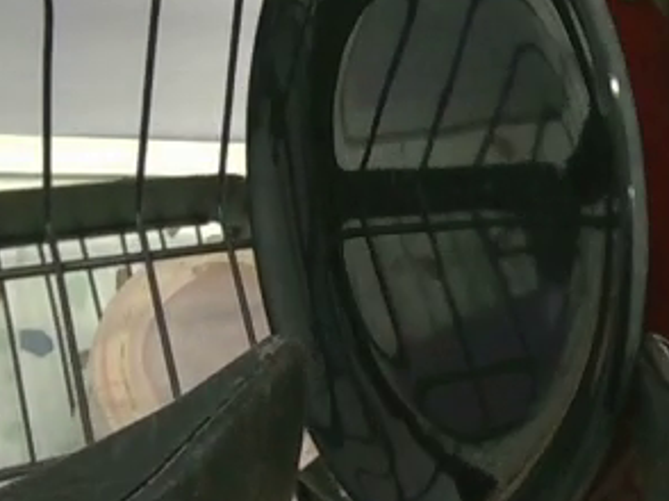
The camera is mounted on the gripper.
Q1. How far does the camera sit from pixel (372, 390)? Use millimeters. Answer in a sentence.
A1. Pixel (372, 390) has a depth from the camera of 195 mm.

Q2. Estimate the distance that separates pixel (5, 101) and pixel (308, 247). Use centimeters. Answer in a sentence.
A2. A string stretched from pixel (5, 101) to pixel (308, 247) would measure 27.9 cm.

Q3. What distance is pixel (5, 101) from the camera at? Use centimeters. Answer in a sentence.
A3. From the viewpoint of this photo, pixel (5, 101) is 44.2 cm away.

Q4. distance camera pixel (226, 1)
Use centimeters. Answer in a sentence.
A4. From the viewpoint of this photo, pixel (226, 1) is 40.0 cm away.

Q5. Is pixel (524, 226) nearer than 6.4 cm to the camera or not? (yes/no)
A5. no

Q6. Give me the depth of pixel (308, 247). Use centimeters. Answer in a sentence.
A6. The distance from the camera to pixel (308, 247) is 21.5 cm.

